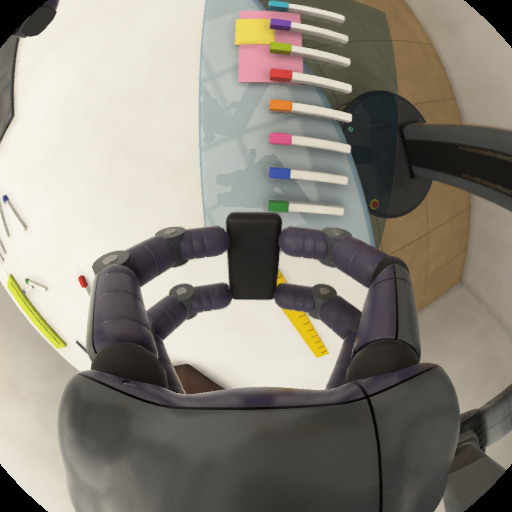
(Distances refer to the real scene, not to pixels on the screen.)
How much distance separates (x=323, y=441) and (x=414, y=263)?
1.694m

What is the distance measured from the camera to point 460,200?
0.932m

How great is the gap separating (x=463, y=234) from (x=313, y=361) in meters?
1.877

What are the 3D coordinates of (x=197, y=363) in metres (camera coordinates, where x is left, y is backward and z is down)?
(0.151, -0.446, 0.277)

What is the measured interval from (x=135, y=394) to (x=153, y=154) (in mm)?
278

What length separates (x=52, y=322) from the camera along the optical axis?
413 millimetres

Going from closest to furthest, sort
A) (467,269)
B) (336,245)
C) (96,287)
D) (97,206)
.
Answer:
1. (96,287)
2. (336,245)
3. (97,206)
4. (467,269)

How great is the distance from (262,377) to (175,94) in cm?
63.5

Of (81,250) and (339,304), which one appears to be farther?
(81,250)

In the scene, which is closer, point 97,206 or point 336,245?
point 336,245

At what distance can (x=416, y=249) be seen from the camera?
3.733ft

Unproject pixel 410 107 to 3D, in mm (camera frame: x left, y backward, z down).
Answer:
(-675, -503, -649)

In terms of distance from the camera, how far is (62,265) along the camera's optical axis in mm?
301

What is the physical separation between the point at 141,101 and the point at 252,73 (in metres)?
0.152

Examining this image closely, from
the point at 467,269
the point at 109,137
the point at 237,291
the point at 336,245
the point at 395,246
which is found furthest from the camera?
the point at 467,269

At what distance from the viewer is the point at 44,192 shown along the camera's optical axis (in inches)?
8.65

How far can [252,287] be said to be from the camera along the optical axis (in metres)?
0.143

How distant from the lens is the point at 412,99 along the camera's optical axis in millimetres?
650

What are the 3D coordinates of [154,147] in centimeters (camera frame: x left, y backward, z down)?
(13.6, -21.5, -14.6)

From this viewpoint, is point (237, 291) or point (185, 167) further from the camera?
point (185, 167)

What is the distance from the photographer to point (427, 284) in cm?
131.1

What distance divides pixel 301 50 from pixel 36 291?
0.863 metres

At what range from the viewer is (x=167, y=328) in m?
0.110
